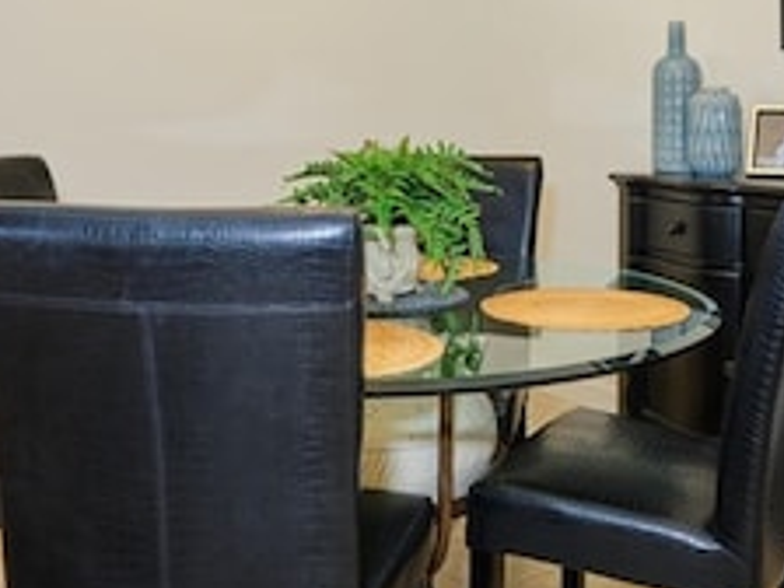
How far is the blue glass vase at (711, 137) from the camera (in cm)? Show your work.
Opposite edges: (715, 85), (715, 180)
Real size ≈ 28.5 cm
Size in pixels = 180 - 85 = 95 px
Focal length ≈ 990 px
Depth = focal length * real size / size in pixels = 990 * 28.5 / 95 = 297.0 cm
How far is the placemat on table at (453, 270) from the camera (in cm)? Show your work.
Opposite edges: (418, 268), (498, 271)
Real size ≈ 18.1 cm
Size in pixels = sqrt((498 - 418)^2 + (271 - 268)^2) = 80 px
Depth = focal length * real size / size in pixels = 990 * 18.1 / 80 = 224.0 cm
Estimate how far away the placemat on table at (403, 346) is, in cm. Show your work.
Opposite edges: (362, 350), (444, 350)
Real size ≈ 13.3 cm
Size in pixels = 444 - 362 = 82 px
Depth = focal length * real size / size in pixels = 990 * 13.3 / 82 = 160.6 cm
